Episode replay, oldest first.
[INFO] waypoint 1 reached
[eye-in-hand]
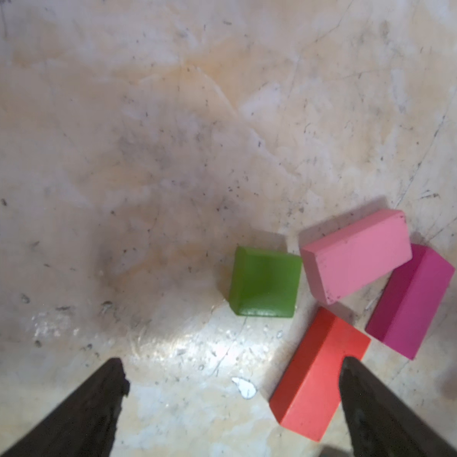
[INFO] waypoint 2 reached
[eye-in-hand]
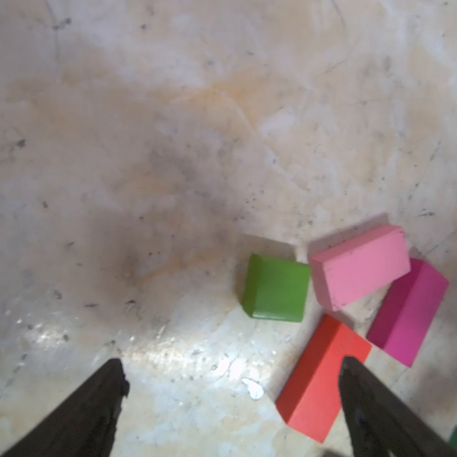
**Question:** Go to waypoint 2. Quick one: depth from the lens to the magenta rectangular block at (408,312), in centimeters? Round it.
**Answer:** around 16 centimeters

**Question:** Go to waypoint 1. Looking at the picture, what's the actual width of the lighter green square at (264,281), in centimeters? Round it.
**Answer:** around 3 centimeters

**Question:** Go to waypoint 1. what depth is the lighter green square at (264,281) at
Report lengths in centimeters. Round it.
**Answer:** around 12 centimeters

